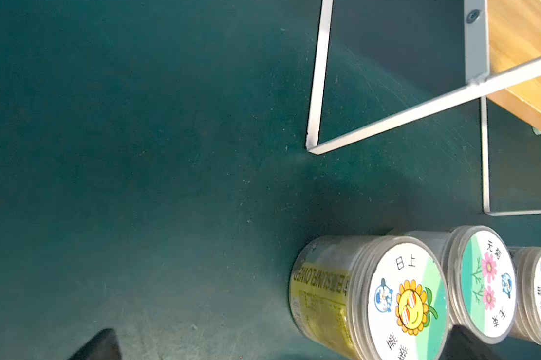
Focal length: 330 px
How far ahead of your fingertips is the sunflower-lidded jar at (368, 298), counting only the way the gripper faces? Answer in mm. Digits only.
=> 69
does the gripper's pointing line pass within 40 mm of the sunflower-lidded jar at (368, 298)
=> no
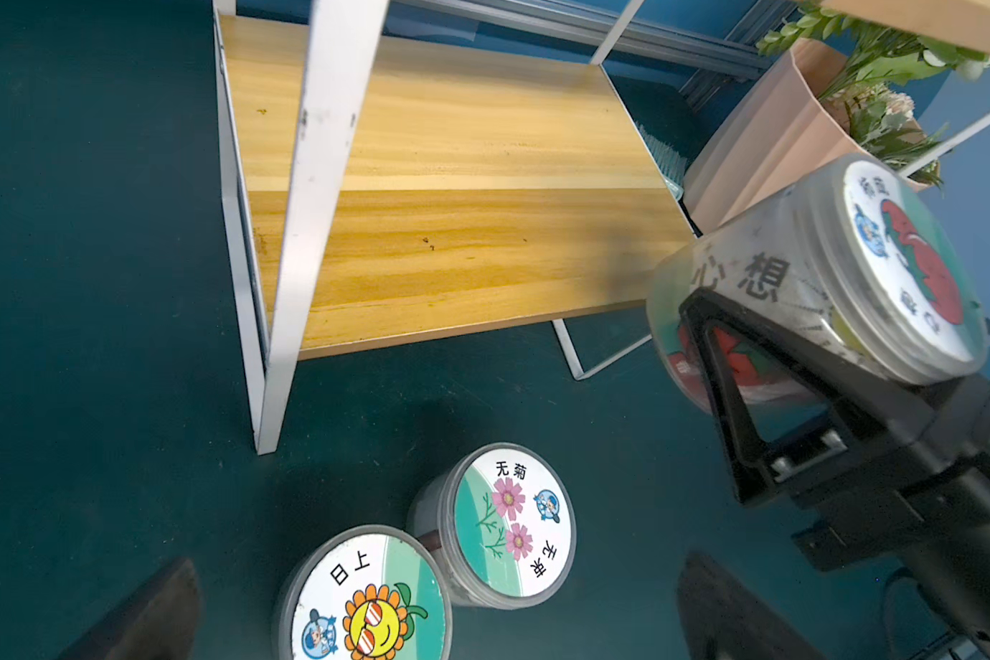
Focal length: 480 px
How far ahead of your fingertips is the sunflower lid at (369, 616), counting only the way the gripper faces? Answer in mm. Digits only.
=> 73
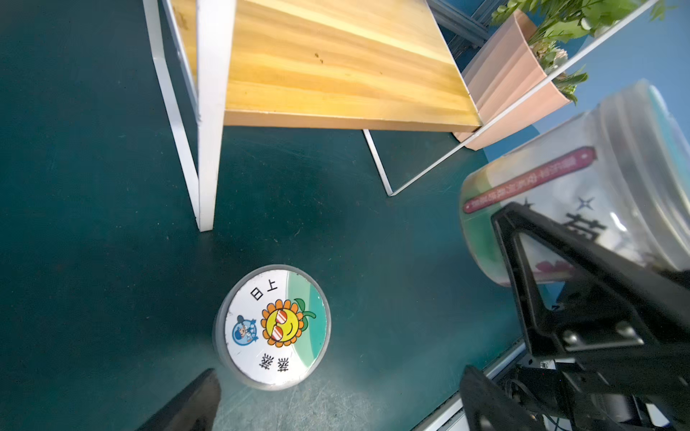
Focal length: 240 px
How far ahead of your fingertips is the sunflower lid, counting only the way the gripper faces? Answer in mm. Digits only.
=> 56
